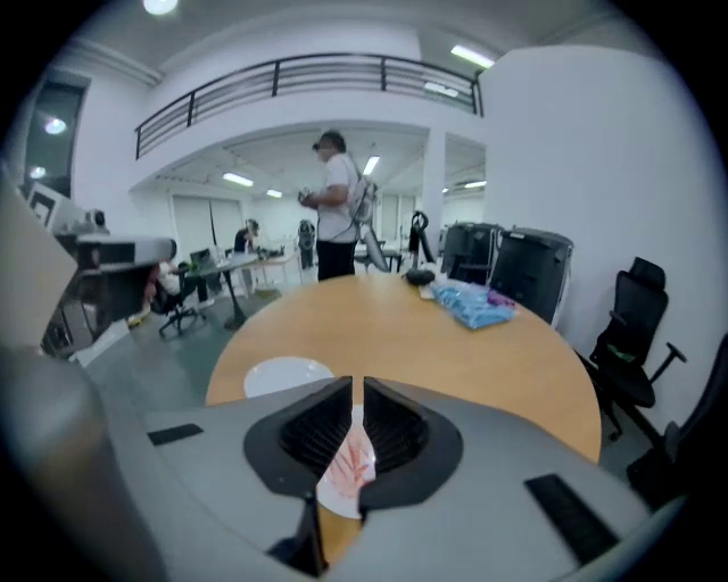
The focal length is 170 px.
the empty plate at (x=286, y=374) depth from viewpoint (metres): 0.295
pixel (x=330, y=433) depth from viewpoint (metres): 0.080
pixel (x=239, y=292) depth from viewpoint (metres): 2.968
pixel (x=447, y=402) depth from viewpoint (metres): 0.069
